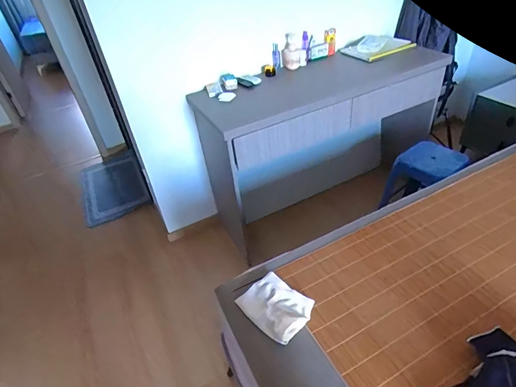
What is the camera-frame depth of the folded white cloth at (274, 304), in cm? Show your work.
Opposite edges: (252, 283), (301, 329)
True span parallel to the image plane: about 17.8 cm
Apparent span = sqrt((301 - 252)^2 + (329 - 283)^2) = 67 px
Focal length: about 340 px
Distance from the camera = focal length * true span / apparent span = 340 * 17.8 / 67 = 90.3 cm
